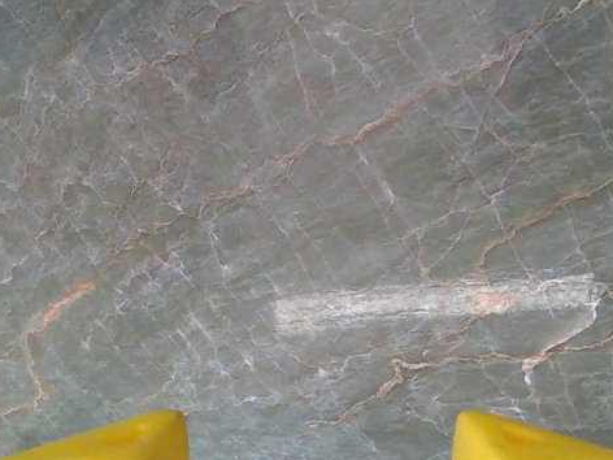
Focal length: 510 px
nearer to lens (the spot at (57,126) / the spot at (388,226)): spot at (388,226)
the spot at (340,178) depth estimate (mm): 177
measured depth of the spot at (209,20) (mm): 175
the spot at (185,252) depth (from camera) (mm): 218
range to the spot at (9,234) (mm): 261
